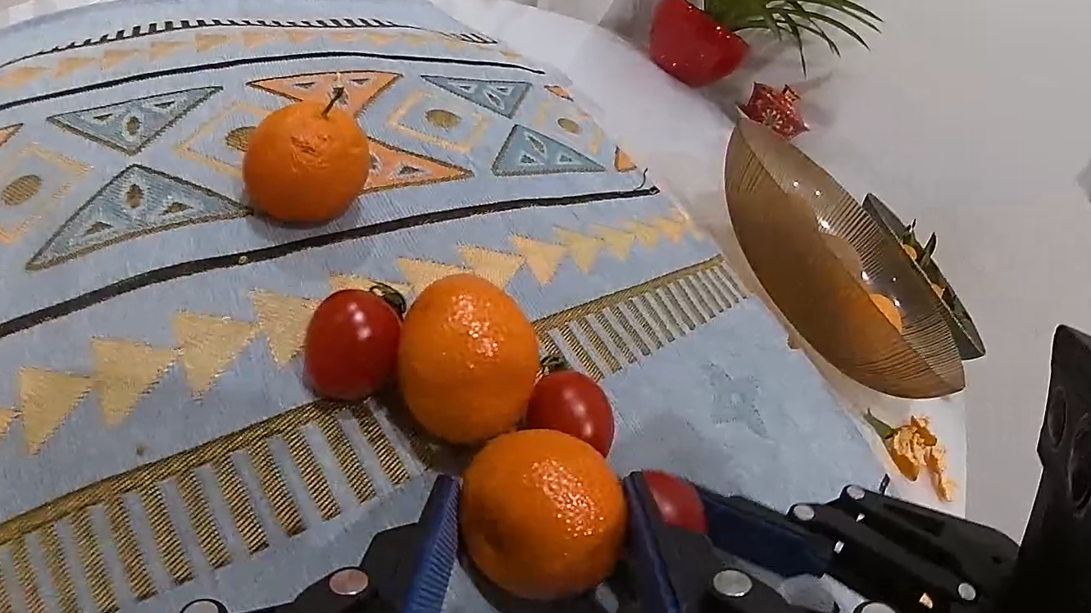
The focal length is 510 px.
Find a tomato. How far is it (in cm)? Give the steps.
Pixel: (352, 336)
Endpoints: (345, 400), (358, 290)
Size in pixels = sqrt((358 - 345)**2 + (400 - 290)**2) = 111 px
Actual size ~ 2.8 cm
Distance = focal length * actual size / size in pixels = 510 * 2.8 / 111 = 12.9 cm
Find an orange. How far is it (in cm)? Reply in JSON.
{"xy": [543, 510], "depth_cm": 10.4}
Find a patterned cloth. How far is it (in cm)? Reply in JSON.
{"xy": [111, 447], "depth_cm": 9.2}
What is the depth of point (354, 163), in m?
0.153
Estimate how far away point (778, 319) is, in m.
0.297
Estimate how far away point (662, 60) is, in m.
0.646
